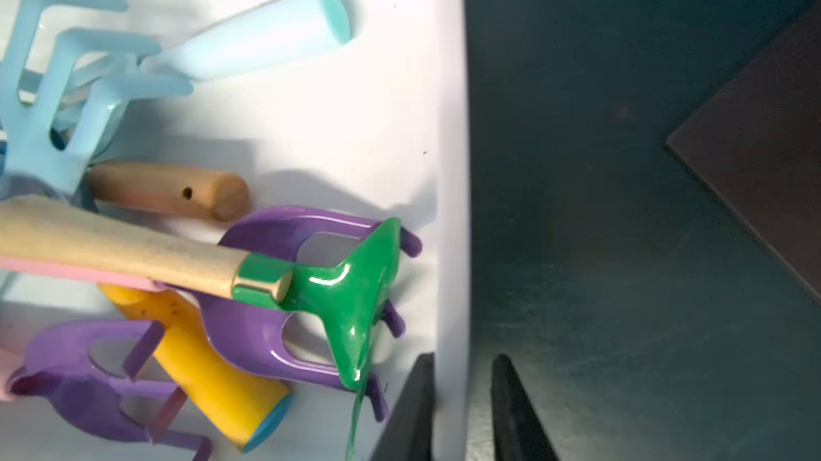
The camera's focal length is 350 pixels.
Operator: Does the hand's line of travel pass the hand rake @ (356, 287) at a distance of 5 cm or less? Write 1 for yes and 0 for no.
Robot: 1
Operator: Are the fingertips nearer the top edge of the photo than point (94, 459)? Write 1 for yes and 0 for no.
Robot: 1
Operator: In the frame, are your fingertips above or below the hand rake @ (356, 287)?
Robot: below
